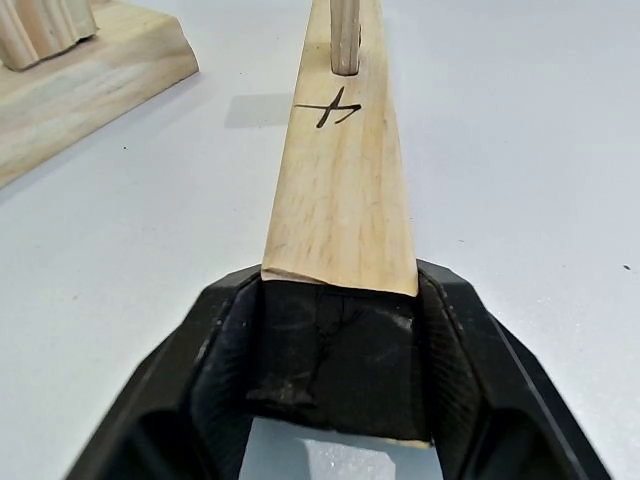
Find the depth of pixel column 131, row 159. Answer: 14.6 cm or so.
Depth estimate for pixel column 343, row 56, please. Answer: Depth: 11.6 cm.
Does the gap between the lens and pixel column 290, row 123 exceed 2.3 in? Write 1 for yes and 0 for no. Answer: 1
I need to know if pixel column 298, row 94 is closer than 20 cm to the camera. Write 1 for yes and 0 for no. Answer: 1
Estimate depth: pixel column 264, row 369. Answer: Depth: 7.3 cm.
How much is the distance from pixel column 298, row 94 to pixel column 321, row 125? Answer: Best guess: 2.0 cm.
